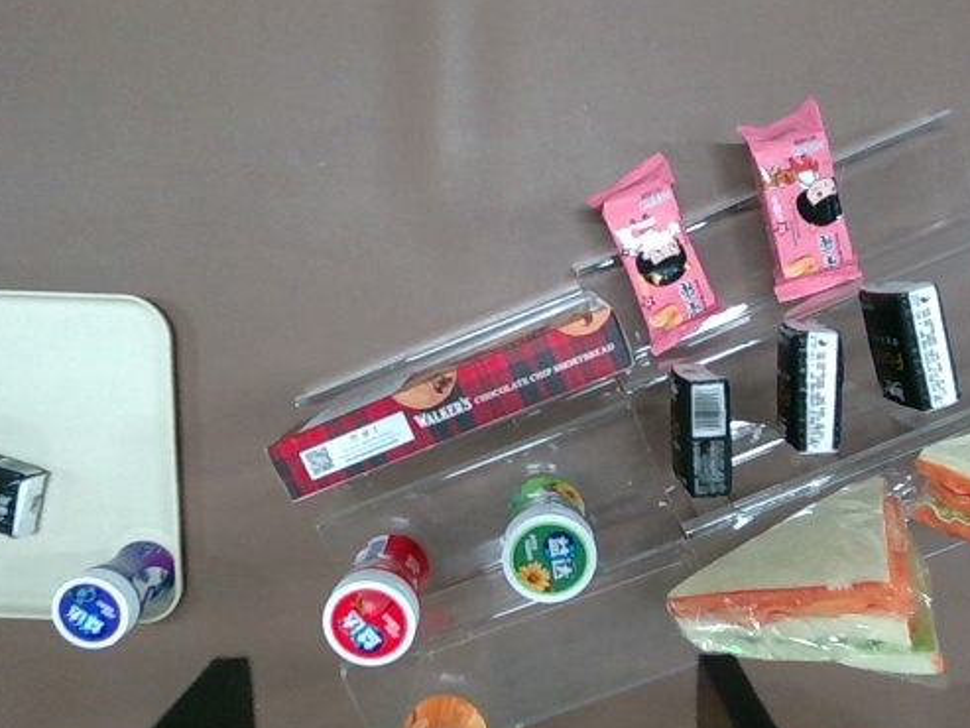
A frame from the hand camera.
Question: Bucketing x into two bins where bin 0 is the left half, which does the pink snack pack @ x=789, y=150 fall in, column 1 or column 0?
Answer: column 1

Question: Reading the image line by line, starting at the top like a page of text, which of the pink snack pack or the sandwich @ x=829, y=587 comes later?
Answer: the sandwich

